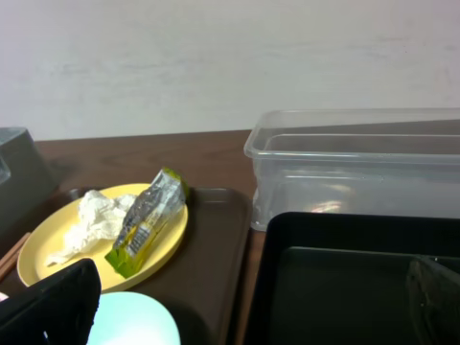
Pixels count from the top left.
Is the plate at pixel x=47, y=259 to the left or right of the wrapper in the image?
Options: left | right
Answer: left
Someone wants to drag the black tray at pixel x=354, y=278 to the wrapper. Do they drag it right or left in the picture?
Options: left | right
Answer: left
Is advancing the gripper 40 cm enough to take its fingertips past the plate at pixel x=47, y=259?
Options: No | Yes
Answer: Yes
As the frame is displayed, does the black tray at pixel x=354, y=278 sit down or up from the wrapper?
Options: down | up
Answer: down
